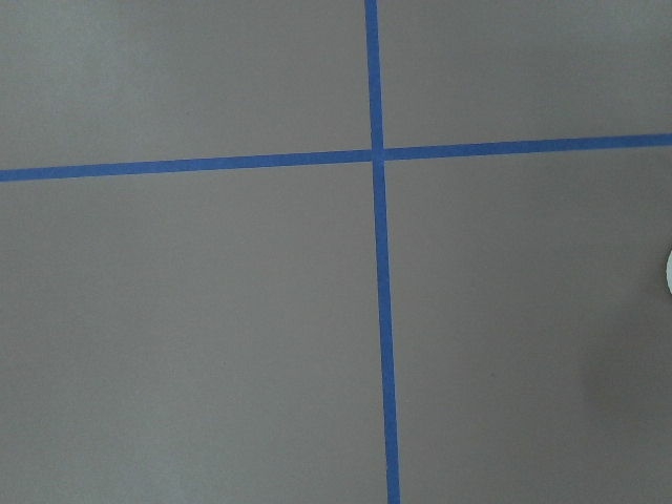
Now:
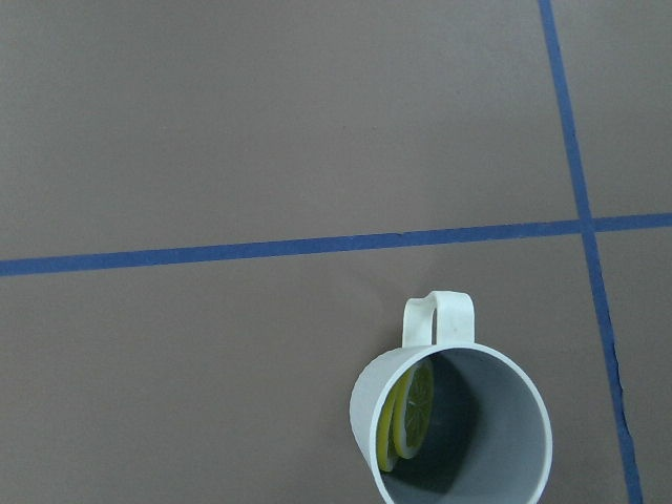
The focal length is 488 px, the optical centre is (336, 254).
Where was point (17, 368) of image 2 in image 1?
[411, 229]
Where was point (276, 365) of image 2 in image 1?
[606, 236]
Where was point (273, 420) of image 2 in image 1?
[603, 277]
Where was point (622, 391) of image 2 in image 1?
out of view
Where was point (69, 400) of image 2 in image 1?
[450, 254]
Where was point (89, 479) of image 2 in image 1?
[466, 310]
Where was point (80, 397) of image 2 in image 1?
[457, 252]
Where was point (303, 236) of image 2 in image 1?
[629, 134]
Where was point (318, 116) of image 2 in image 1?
[643, 31]
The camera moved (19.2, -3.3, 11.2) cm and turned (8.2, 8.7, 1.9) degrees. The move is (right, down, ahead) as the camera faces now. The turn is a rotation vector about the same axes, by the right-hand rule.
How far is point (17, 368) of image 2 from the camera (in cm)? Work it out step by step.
In image 1: (411, 229)
Lens distortion: small
Without the rotation = (411, 229) rotated by (-8.2, -8.7, -1.9) degrees = (337, 298)
Disparity in x = 337 - 17 = 320 px
Pixels from centre = 337 - 336 = 1 px
Depth = (focal length * move right - pixels from centre * move ahead) / disparity = (488 * 19.2 - 1 * 11.2) / 320 = (9369.6 - 11.2) / 320 = 9358.4 / 320 = 29.2 cm
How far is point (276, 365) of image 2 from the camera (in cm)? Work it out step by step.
In image 1: (606, 236)
Lens distortion: small
Without the rotation = (606, 236) rotated by (-8.2, -8.7, -1.9) degrees = (517, 298)
Disparity in x = 517 - 276 = 241 px
Pixels from centre = 517 - 336 = 181 px
Depth = (focal length * move right - pixels from centre * move ahead) / disparity = (488 * 19.2 - 181 * 11.2) / 241 = (9369.6 - 2027.2) / 241 = 7342.4 / 241 = 30.5 cm
